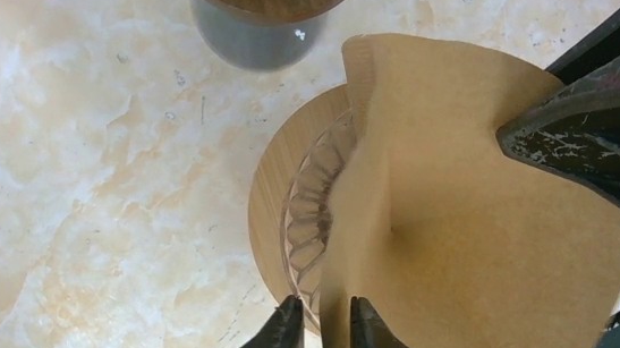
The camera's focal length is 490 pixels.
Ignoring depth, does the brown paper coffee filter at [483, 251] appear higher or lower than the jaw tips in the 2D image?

higher

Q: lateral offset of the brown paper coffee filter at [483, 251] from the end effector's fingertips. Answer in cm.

5.9 cm to the right

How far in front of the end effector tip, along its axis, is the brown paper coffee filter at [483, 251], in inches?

1.4 in

